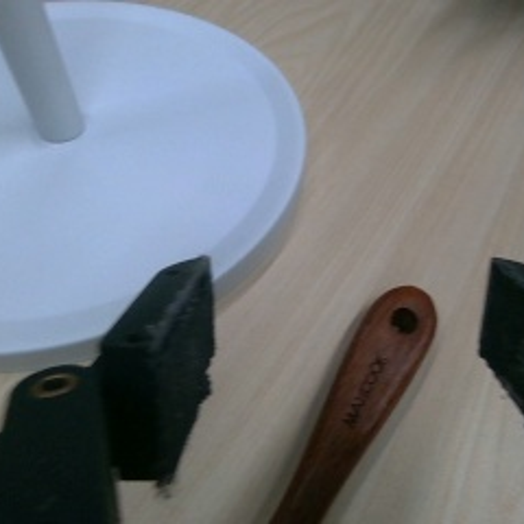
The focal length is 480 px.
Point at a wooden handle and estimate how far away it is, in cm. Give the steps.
Location: (365, 398)
Opposite edges: (328, 397), (383, 425)
Size in the image = sqrt((383 - 328)^2 + (425 - 397)^2) = 62 px
Actual size ≈ 1.9 cm
Depth = focal length * actual size / size in the image = 480 * 1.9 / 62 = 14.7 cm
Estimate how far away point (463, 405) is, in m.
0.160
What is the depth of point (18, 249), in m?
0.168
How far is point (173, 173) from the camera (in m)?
0.195
